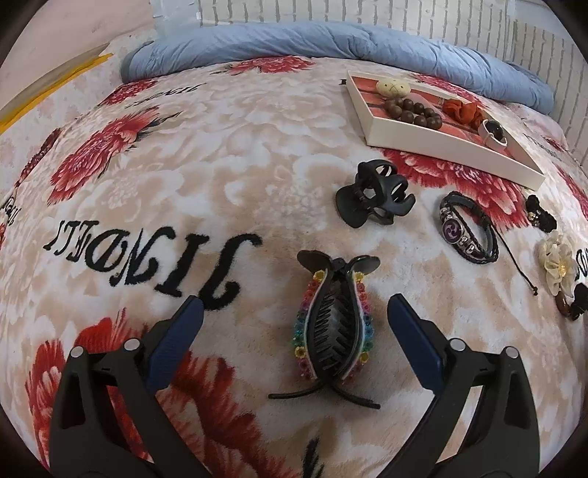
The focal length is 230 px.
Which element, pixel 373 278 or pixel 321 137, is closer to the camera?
pixel 373 278

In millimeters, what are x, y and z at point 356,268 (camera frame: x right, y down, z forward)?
(33, 18, 114)

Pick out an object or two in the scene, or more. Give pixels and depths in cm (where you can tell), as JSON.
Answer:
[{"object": "purple charm", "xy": [452, 230], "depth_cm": 14.5}, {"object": "brown bead bracelet", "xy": [413, 110]}, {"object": "white tray", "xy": [441, 140], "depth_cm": 19.3}, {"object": "floral fleece blanket", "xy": [184, 166], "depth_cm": 20.4}]

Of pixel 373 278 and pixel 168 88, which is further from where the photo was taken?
pixel 168 88

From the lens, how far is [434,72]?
542mm

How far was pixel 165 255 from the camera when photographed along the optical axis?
0.139 metres

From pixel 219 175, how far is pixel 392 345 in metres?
0.185

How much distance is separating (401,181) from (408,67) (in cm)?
76.2

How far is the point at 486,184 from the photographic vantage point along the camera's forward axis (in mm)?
200

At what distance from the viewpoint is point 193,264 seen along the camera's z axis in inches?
5.38

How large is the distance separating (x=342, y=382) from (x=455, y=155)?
0.850 ft

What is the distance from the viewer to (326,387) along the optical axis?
93mm

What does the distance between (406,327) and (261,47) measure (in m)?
0.835

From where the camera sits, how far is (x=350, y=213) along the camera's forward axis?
156 mm

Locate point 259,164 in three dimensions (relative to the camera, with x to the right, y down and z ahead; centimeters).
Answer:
(-3.2, -6.4, 19.9)

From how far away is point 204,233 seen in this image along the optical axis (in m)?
0.152

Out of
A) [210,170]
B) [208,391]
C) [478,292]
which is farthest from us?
[210,170]

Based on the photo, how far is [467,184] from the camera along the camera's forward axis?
0.637ft
